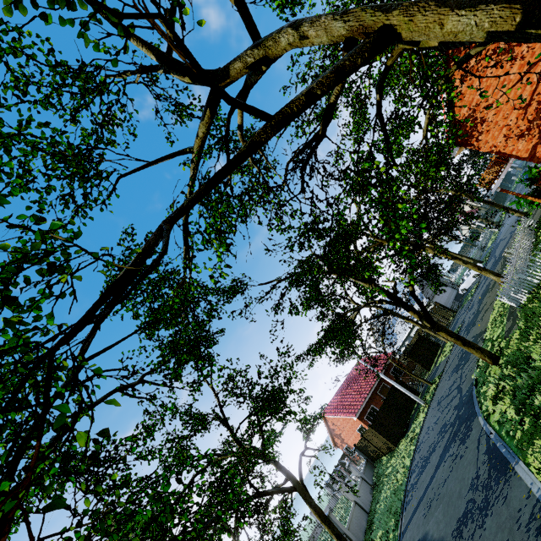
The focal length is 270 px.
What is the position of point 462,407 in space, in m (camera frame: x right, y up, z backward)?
(10.21, -7.30, -14.37)

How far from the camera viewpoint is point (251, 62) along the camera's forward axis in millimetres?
5445

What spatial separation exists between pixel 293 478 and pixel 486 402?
1062 centimetres

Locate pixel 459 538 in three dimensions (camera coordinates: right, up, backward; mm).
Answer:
(5888, -8337, -8430)

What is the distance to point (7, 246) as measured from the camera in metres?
2.53

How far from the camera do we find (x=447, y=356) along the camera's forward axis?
2522cm

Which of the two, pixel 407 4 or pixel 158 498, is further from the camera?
pixel 158 498

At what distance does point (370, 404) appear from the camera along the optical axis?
30.7 m

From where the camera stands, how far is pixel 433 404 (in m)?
20.4

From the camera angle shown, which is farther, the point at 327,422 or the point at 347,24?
the point at 327,422

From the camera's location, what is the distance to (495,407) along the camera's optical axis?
423 inches

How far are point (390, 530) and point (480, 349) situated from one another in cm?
1028

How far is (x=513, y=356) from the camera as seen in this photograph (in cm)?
1131

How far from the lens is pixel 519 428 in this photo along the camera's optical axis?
8508 millimetres

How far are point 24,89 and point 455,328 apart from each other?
35900 millimetres

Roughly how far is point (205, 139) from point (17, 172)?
4.26 meters

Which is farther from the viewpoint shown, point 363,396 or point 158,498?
point 363,396

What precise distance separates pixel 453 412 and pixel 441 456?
289 cm

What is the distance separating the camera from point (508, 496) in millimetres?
7461

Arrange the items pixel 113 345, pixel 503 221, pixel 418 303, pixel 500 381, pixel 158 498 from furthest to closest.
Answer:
pixel 503 221, pixel 418 303, pixel 500 381, pixel 113 345, pixel 158 498

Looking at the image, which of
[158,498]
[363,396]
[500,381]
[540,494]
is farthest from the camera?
[363,396]

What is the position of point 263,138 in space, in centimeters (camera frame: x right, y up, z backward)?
(-13, 236, -482)

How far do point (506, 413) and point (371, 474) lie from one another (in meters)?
19.9
